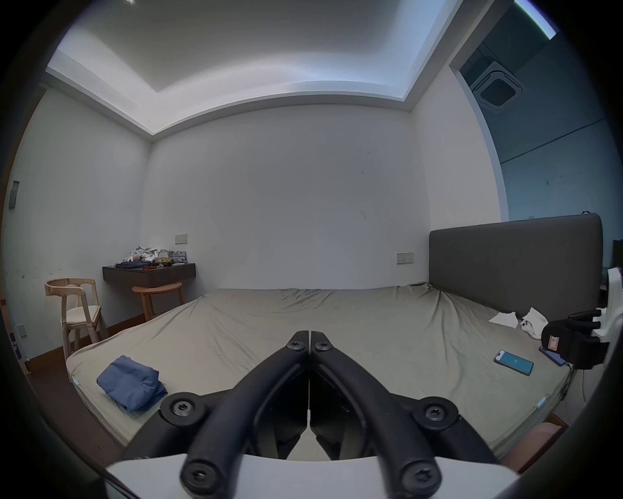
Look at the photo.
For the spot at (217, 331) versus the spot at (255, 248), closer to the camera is the spot at (217, 331).
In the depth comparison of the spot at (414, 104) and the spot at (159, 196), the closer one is the spot at (414, 104).
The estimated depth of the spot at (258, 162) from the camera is 1.54 m.
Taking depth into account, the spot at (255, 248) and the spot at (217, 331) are 0.92 m apart.
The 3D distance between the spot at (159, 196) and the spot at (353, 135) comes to 2.16 m.
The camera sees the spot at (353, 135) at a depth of 1.52 m.
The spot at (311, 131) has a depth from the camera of 1.52 m.
